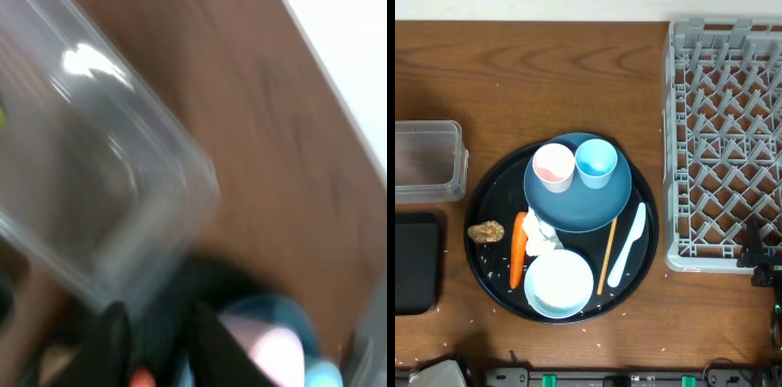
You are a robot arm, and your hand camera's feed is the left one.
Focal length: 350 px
1. Depth reading at the point at (313, 128) in millimeters?
499
2. Camera-to-point at (267, 73) range in millimeters?
451
3. The point at (224, 313) — depth in millimeters?
396
4. which of the point at (267, 236) and the point at (382, 241) does the camera see from farther away
point at (382, 241)
5. From the camera, how far is the point at (275, 232) in millimeters?
457
6. What distance is the point at (146, 201) from the camera at in millimeters?
331
